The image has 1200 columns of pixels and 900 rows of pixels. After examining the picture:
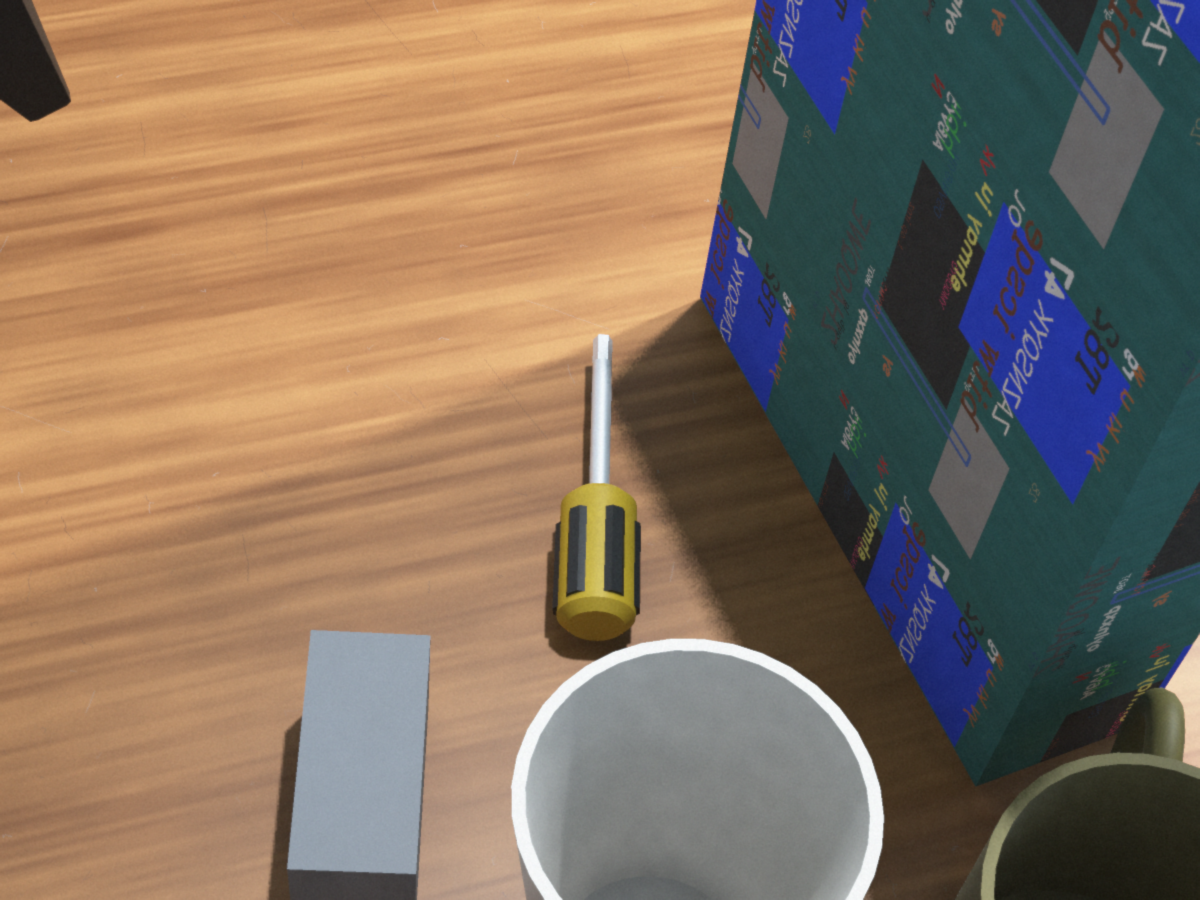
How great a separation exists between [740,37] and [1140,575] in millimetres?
318

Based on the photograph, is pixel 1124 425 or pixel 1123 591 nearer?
pixel 1124 425

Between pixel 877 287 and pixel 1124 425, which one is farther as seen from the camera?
pixel 877 287

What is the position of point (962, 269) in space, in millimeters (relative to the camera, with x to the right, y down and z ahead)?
(89, -44, 505)

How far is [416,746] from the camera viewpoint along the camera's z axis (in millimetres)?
532

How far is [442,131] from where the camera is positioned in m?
0.71

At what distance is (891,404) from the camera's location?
564 millimetres

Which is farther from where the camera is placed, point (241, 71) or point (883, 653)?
point (241, 71)

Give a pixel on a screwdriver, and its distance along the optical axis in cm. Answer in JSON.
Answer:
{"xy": [598, 533], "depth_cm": 59.5}

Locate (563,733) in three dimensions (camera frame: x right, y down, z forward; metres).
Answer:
(-0.009, 0.066, 0.480)

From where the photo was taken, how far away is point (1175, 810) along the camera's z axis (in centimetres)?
51.4

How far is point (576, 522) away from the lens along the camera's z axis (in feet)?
1.96

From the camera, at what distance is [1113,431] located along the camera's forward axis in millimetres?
460

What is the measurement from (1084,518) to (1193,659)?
0.15 metres

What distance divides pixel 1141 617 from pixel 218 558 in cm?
26.4

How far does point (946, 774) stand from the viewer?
0.59m

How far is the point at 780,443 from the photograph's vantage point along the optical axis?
648mm

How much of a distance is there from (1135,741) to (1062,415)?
11.7cm
